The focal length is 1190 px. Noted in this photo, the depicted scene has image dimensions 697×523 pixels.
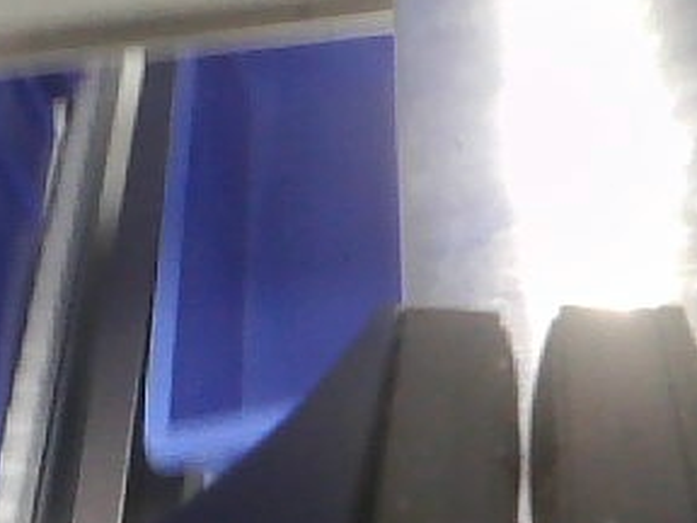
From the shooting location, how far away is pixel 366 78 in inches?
48.22

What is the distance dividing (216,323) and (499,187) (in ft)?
2.036

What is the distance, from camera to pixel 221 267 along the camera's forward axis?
101.0cm

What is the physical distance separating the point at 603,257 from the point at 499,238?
32mm

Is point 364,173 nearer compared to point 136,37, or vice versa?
point 136,37

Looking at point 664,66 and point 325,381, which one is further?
point 664,66

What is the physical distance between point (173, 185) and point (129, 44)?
312 millimetres

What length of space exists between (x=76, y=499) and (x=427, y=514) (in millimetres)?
973

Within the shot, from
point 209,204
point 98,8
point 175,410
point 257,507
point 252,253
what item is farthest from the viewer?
point 252,253

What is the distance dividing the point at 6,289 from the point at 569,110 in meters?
0.803

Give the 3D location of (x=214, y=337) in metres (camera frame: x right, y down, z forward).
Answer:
(-0.103, 0.057, 0.961)

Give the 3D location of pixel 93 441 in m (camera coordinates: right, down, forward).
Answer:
(-0.209, 0.146, 1.055)

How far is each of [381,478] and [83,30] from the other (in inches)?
22.50

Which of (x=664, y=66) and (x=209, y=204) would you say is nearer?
(x=664, y=66)

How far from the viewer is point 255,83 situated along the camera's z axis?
119.9 cm

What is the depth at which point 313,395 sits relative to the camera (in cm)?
10.5

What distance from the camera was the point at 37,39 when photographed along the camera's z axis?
63.5cm

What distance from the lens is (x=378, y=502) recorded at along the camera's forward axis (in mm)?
91

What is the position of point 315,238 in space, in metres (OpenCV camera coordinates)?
(-0.029, -0.021, 1.095)

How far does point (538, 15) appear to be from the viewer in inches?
17.03

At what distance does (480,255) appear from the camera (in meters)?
0.358

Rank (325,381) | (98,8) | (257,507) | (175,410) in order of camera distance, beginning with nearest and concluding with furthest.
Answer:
(257,507)
(325,381)
(98,8)
(175,410)

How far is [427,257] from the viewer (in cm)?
36.2
